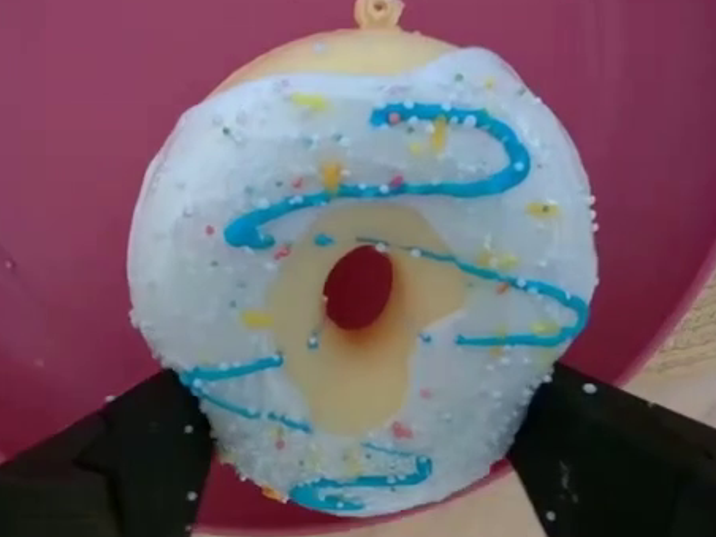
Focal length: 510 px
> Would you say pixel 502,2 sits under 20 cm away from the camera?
Yes
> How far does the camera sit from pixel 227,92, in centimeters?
The camera is 7 cm from pixel 227,92.
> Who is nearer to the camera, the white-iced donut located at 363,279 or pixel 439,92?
That would be pixel 439,92.
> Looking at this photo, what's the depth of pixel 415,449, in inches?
Maybe 3 in.
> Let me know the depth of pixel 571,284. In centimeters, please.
8 cm from the camera.
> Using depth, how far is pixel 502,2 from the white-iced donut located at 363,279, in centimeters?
approx 7 cm
